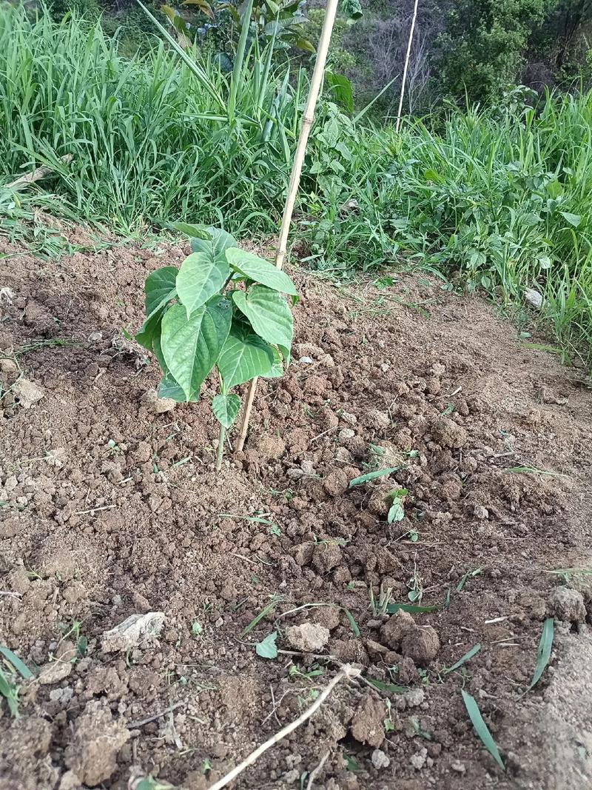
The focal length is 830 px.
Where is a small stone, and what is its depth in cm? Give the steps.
Position in the image: (132, 632)
Endpoints: (101, 646), (163, 617)
Size in the image = sqrt((163 - 101)**2 + (646 - 617)**2) = 68 px
Real size ~ 8.2 cm
Distance = focal length * real size / size in the image = 830 * 8.2 / 68 = 100.1 cm
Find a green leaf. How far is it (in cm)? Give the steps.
Position in the image: (194, 342)
Endpoints: (179, 386), (215, 296)
Size in the image = sqrt((215 - 179)**2 + (386 - 296)**2) = 97 px
Real size ~ 11.9 cm
Distance = focal length * real size / size in the image = 830 * 11.9 / 97 = 101.8 cm
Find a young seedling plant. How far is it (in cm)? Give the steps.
Position in the image: (216, 322)
Endpoints: (216, 467), (221, 230)
Size in the image = sqrt((221 - 216)**2 + (467 - 230)**2) = 237 px
Real size ~ 29.9 cm
Distance = focal length * real size / size in the image = 830 * 29.9 / 237 = 104.7 cm
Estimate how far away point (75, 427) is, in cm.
127.1
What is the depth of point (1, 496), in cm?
114.1
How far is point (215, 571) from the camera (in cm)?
109.8
